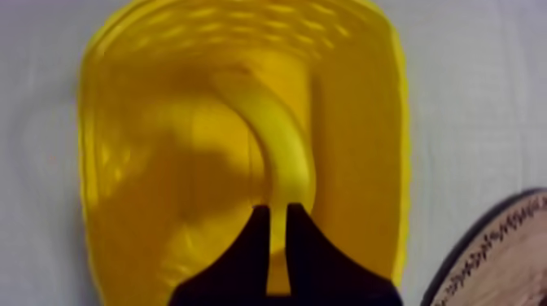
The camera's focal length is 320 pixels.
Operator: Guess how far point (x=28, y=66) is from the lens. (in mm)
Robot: around 259 millimeters
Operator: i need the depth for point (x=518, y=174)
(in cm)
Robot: around 28.3 centimeters
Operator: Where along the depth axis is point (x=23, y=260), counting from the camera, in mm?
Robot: around 262 millimeters
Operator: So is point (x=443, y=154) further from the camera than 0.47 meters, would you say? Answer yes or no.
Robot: no
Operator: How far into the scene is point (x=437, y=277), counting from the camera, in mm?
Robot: around 280 millimeters
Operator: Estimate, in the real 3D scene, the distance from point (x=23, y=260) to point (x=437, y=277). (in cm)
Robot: around 46.0 centimeters
